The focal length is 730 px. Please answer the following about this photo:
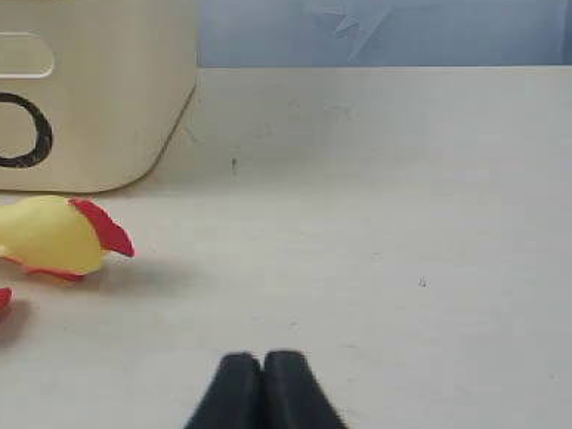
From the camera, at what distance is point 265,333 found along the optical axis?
386 millimetres

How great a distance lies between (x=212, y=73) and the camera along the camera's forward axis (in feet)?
2.231

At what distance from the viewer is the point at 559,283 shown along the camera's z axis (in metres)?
0.416

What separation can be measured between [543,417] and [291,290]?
146mm

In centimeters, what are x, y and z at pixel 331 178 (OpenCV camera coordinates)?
(3.2, -2.6, 51.6)

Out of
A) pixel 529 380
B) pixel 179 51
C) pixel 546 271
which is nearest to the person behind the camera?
pixel 529 380

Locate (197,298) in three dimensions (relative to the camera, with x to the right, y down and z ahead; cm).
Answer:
(-5.0, 4.7, 41.1)

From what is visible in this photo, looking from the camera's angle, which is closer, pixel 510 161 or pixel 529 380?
pixel 529 380

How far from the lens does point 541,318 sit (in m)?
0.391

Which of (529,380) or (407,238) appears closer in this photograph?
(529,380)

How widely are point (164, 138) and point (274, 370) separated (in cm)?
46.3

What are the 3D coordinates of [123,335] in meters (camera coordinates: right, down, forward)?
(-0.087, 0.064, 0.387)

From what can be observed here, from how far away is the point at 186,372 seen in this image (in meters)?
0.364

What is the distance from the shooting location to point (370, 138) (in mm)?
565

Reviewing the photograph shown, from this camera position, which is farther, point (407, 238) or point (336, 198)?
point (336, 198)

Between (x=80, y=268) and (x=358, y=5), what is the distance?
0.492 m

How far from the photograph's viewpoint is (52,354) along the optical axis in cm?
37.6

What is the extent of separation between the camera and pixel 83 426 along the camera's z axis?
0.337 metres

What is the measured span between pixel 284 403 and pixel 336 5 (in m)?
0.732

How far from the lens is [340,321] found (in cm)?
39.2

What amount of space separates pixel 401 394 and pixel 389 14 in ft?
1.732

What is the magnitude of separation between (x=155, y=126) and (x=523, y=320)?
0.282m

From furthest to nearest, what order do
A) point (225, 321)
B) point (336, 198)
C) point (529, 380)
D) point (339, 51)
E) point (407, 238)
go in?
point (339, 51), point (336, 198), point (407, 238), point (225, 321), point (529, 380)
